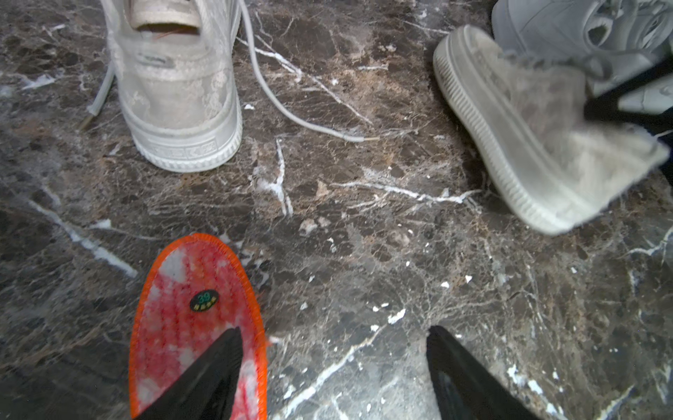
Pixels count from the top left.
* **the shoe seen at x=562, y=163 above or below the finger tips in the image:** Above.
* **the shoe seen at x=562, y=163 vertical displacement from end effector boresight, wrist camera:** 26 mm up.
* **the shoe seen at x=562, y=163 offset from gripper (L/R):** 197 mm to the right.
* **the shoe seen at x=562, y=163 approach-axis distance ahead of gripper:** 130 mm.
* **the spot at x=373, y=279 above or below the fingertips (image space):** Above.
